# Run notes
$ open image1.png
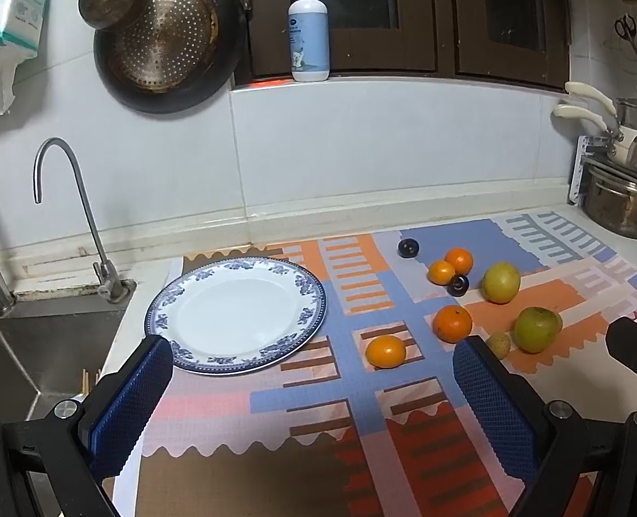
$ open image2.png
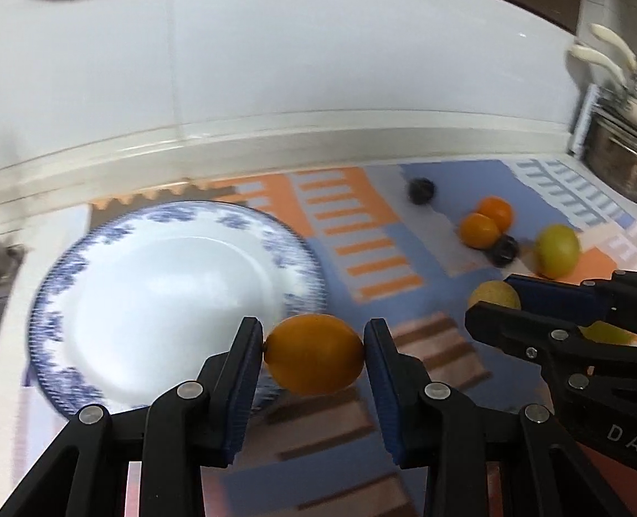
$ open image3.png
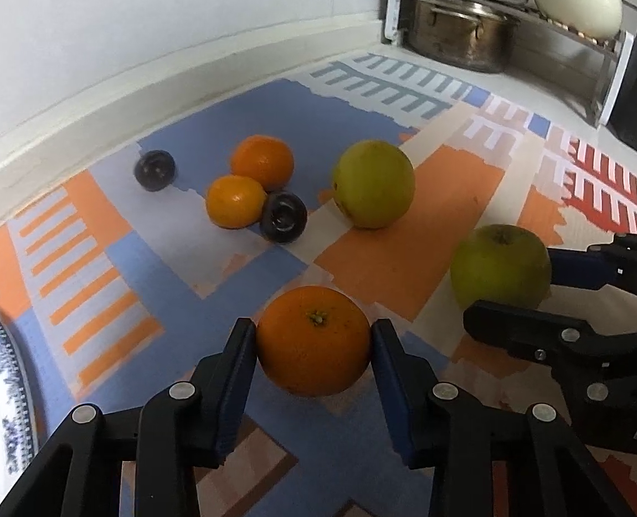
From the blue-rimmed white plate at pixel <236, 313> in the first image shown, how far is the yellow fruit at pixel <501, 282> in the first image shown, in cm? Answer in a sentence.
That's roughly 31.6 cm.
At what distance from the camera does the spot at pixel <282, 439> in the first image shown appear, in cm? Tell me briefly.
Depth: 25.1 cm.
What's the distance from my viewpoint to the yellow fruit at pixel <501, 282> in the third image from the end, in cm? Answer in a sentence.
The camera is 36.0 cm from the yellow fruit at pixel <501, 282> in the third image from the end.
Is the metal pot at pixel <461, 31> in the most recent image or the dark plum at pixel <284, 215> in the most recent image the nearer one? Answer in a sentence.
That would be the dark plum.
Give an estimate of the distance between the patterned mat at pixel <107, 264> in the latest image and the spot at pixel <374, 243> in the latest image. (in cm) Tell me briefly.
Looks like 15.9 cm.
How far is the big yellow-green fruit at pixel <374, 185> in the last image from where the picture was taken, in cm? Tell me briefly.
Close to 17.3 cm.
